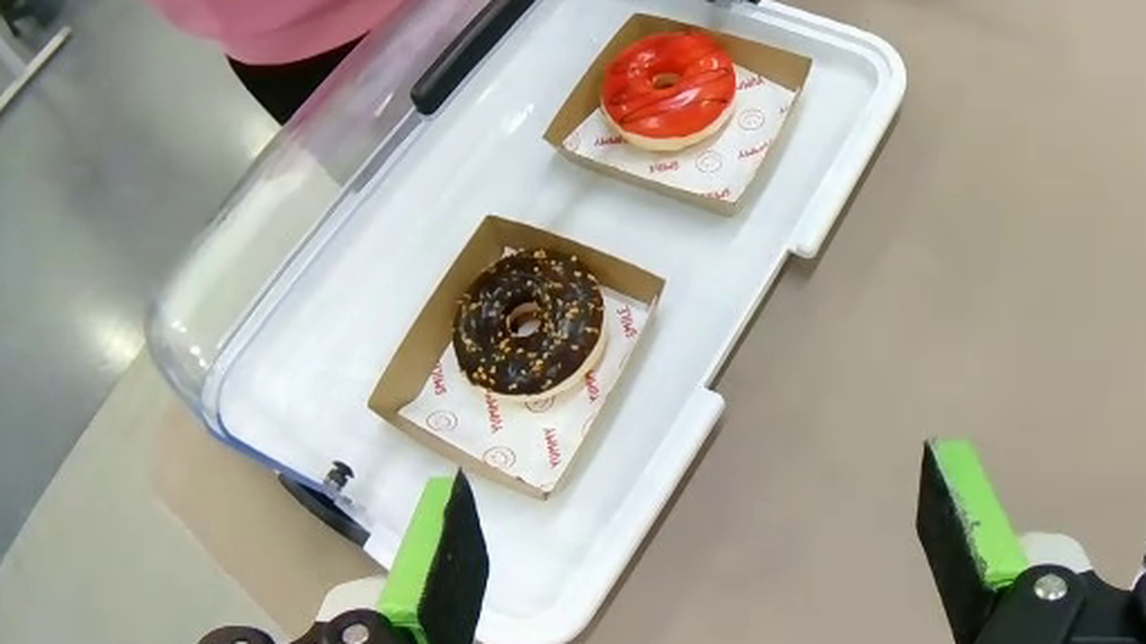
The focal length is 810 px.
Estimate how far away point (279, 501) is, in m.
0.45
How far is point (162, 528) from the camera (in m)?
1.35
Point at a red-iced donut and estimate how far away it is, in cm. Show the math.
Pixel: (669, 90)
Edges: (604, 90), (734, 90)
Apparent span = 734 - 604 = 130 px
Physical span ~ 8.7 cm
Depth = focal length * physical span / apparent span = 810 * 8.7 / 130 = 54.2 cm
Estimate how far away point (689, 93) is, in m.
0.53
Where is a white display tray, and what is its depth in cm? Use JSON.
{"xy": [297, 373], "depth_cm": 49.6}
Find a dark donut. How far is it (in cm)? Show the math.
Pixel: (534, 283)
Edges: (456, 323), (602, 323)
Apparent span = 602 - 456 = 146 px
Physical span ~ 8.7 cm
Depth = focal length * physical span / apparent span = 810 * 8.7 / 146 = 48.3 cm
